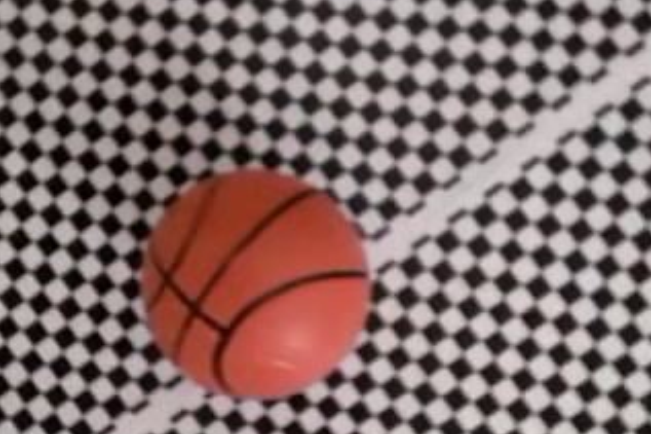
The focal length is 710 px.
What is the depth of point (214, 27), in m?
0.217
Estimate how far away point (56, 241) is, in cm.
22.4
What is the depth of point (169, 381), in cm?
22.6
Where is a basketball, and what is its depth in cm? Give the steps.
Position in the image: (257, 278)
Edge pixels: (228, 174), (282, 394)
Size in the image = sqrt((282 - 228)^2 + (394 - 174)^2) = 227 px
True size ≈ 5.8 cm
Distance = focal length * true size / size in the image = 710 * 5.8 / 227 = 18.1 cm
